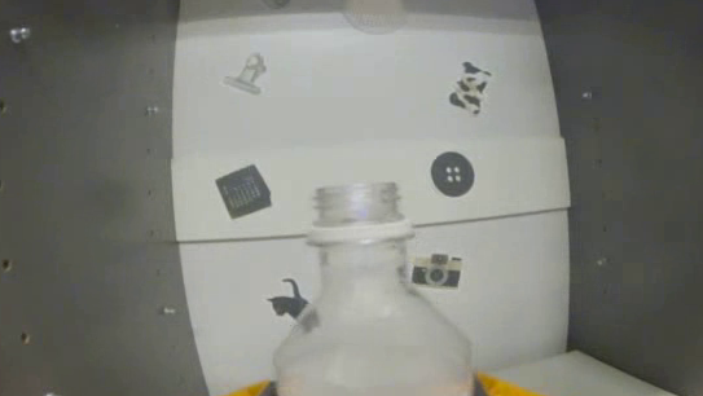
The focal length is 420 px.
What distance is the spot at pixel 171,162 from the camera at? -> 13.5 inches.
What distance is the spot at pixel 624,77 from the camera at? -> 11.2 inches.
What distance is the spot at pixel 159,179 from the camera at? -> 12.4 inches.
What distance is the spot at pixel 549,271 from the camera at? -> 14.9 inches.
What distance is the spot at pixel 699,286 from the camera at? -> 8.8 inches.
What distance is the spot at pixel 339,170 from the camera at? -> 14.1 inches.
